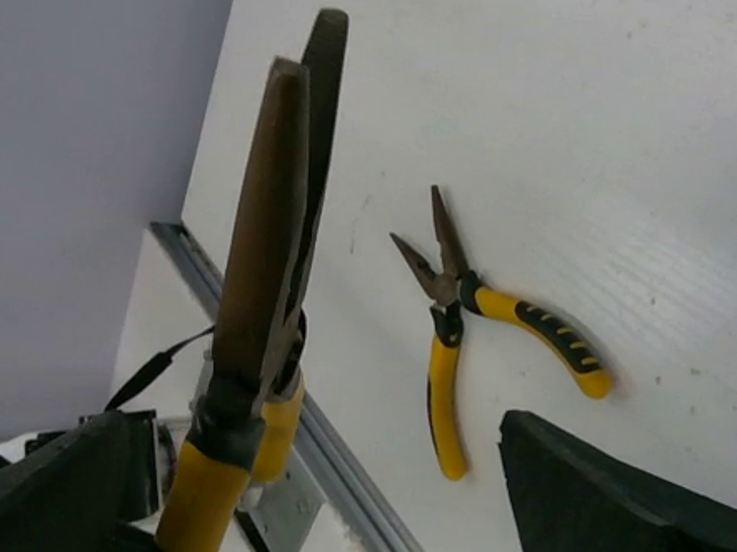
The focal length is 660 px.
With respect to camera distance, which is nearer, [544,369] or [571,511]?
[571,511]

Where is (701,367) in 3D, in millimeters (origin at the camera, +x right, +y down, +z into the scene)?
(131, 36, 265)

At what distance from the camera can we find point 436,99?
1.254 ft

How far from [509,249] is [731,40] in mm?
125

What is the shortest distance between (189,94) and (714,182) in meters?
0.511

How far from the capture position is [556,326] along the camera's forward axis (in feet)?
0.998

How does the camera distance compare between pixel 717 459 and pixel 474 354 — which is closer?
pixel 717 459

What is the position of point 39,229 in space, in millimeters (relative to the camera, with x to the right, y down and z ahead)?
(-330, -47, 638)

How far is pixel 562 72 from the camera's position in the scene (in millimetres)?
319

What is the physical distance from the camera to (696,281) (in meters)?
0.268

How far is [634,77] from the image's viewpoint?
0.957ft

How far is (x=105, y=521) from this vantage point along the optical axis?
9.4 centimetres

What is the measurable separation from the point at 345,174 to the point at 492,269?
0.142 meters

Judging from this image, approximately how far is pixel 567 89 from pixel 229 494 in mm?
257

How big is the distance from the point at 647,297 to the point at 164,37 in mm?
500

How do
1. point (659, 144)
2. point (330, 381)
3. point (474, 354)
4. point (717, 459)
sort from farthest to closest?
1. point (330, 381)
2. point (474, 354)
3. point (659, 144)
4. point (717, 459)

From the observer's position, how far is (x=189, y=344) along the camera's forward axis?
0.610 m

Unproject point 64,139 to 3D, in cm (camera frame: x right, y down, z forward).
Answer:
(-28.6, -12.9, 60.5)

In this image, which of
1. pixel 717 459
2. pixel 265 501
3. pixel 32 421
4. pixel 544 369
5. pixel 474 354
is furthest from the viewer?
pixel 32 421

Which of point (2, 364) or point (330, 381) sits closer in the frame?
point (330, 381)

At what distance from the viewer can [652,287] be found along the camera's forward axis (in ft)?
0.922

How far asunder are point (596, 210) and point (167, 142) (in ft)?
1.582

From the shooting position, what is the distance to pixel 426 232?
0.385 meters
